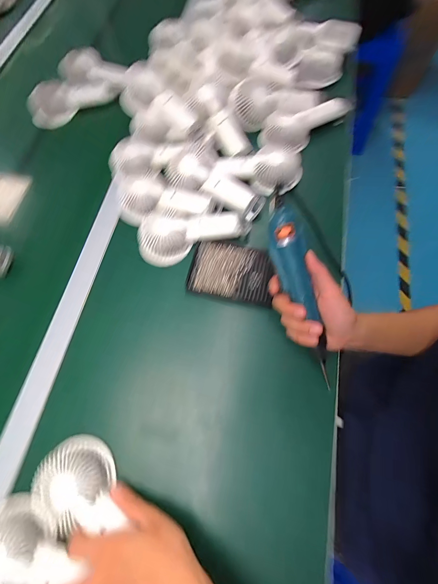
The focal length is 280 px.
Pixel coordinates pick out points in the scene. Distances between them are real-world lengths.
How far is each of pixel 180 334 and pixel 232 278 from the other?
5.94 inches

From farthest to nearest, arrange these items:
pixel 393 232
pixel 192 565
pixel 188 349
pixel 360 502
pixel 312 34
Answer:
pixel 393 232 → pixel 312 34 → pixel 188 349 → pixel 360 502 → pixel 192 565

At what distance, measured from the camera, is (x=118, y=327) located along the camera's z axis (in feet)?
1.707

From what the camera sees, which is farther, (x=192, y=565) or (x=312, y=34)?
(x=312, y=34)

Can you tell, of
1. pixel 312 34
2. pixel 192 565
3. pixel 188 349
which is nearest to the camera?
pixel 192 565

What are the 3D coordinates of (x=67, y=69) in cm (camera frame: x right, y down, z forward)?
(-34.4, -50.7, 63.1)

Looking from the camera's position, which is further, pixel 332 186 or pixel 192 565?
pixel 332 186

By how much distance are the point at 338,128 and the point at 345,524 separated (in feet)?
2.165

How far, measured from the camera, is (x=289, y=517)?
35.4cm

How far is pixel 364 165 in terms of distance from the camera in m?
1.316

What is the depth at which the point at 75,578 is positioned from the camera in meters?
0.288

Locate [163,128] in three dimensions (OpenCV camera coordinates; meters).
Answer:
(-0.105, -0.309, 0.525)

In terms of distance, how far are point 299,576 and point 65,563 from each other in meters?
0.257

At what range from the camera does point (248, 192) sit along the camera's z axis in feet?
1.582

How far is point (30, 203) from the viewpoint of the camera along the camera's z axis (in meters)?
0.789

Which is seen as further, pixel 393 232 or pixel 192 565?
pixel 393 232

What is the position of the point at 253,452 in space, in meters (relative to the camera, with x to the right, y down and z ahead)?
(0.049, 0.231, 0.400)

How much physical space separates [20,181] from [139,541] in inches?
33.55

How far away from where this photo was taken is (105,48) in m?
1.150

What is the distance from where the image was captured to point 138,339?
1.709 feet

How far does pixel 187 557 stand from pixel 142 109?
667 millimetres

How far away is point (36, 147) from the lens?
2.314 ft

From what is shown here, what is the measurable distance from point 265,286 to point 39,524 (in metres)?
0.402
